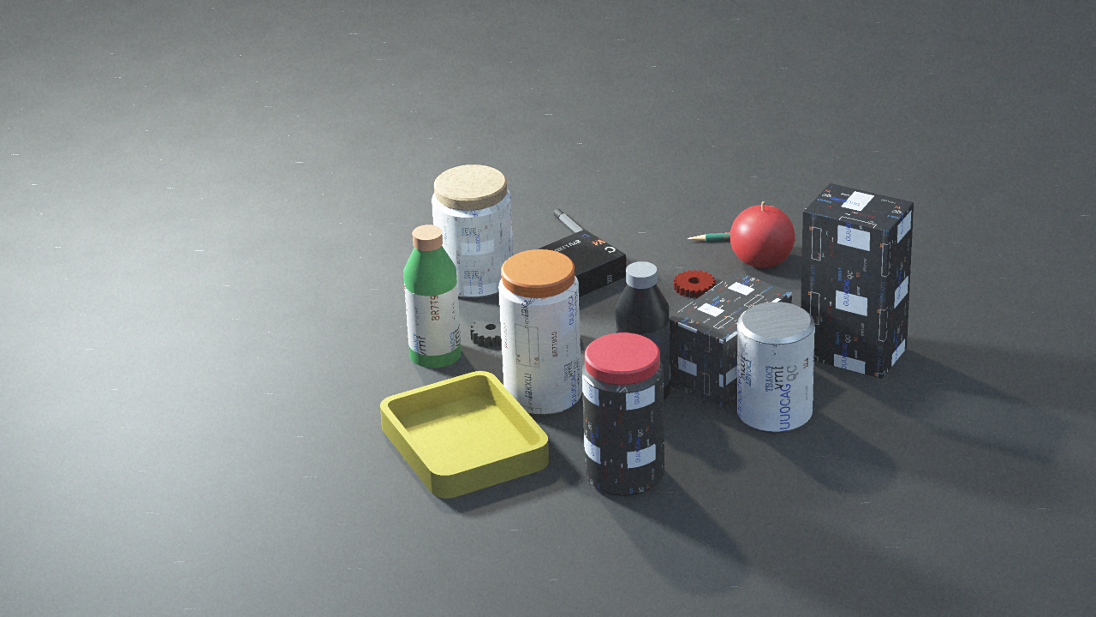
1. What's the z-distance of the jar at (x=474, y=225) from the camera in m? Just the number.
2.7
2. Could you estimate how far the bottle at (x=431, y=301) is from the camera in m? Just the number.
2.6
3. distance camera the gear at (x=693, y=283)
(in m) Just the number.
2.7
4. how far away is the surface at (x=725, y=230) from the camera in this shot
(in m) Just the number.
2.8
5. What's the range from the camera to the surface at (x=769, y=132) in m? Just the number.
3.0
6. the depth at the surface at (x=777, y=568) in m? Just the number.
2.3
